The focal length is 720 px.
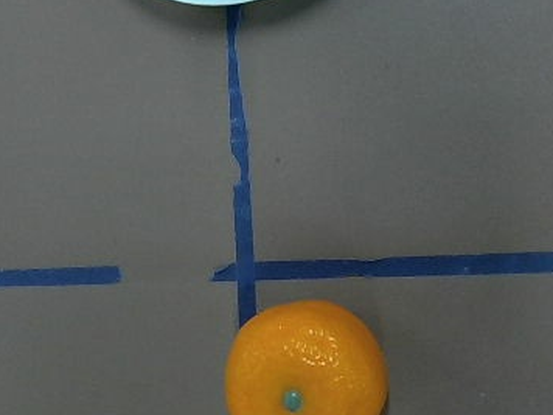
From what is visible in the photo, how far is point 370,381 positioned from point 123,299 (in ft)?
0.49

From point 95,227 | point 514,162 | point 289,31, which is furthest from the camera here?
point 95,227

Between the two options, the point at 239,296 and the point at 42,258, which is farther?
the point at 42,258

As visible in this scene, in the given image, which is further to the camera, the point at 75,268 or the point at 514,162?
the point at 75,268

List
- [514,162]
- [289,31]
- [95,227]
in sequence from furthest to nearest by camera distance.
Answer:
[95,227], [289,31], [514,162]

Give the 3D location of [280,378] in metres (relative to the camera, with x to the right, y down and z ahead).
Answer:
(0.002, 0.074, 0.323)

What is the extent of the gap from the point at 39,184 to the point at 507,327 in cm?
26.5

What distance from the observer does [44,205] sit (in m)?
0.41

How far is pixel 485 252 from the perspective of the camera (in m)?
0.35

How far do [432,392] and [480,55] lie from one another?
0.547 feet

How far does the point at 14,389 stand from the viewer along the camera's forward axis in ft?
1.39

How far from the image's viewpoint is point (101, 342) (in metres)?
0.41

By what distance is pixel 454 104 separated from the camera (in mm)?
351

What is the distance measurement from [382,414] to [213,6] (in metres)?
0.23

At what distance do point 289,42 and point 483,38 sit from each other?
9.9 centimetres

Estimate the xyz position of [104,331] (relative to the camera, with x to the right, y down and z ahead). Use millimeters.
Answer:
(-94, 68, 406)

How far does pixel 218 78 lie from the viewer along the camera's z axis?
1.261 feet

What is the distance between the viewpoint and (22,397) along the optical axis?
0.42 metres

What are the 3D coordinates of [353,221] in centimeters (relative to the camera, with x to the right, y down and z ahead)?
(3.9, 0.7, 36.6)

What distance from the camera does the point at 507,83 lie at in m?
0.34

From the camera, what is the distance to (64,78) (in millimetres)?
410

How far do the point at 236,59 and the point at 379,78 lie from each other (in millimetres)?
78
